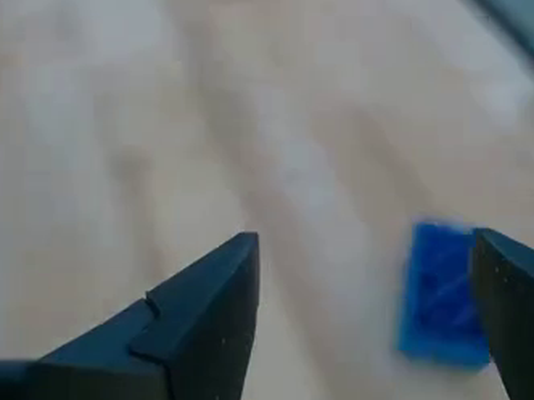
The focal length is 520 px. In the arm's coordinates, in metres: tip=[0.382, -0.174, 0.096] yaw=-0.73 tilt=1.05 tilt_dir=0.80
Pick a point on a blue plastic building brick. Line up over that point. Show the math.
Blue plastic building brick: at (443, 338)
Spot straight below the gripper: (323, 388)
Error right in the image ≈ 0.039 m
Error up in the image ≈ 0.011 m
Image right, in the arm's axes = (cos(yaw), sin(yaw)) = (cos(-0.73), sin(-0.73)) = (0.745, -0.667)
Image up, in the arm's axes = (-sin(yaw), cos(yaw)) = (0.667, 0.745)
Move = error right × image right + error up × image up = 0.039 × (0.745, -0.667) + 0.011 × (0.667, 0.745) = (0.036, -0.018) m
New position = tip + move = (0.382, -0.174) + (0.036, -0.018) = (0.418, -0.192) m
Length of the move = √(0.036² + (-0.018)²) = 0.040 m
Lined up to begin with (within 0.02 m)? 0.040 ≥ 0.02, so no
